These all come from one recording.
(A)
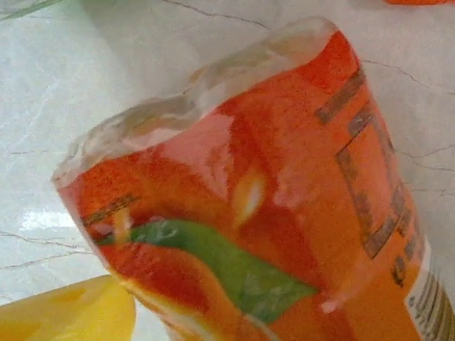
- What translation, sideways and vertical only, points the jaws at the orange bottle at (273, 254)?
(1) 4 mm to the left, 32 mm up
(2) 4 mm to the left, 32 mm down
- (1) 4 mm to the left, 32 mm up
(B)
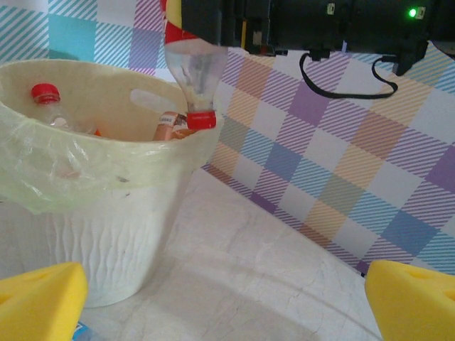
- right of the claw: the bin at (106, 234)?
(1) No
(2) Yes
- (1) No
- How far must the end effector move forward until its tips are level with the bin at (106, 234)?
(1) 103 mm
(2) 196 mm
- (2) 196 mm
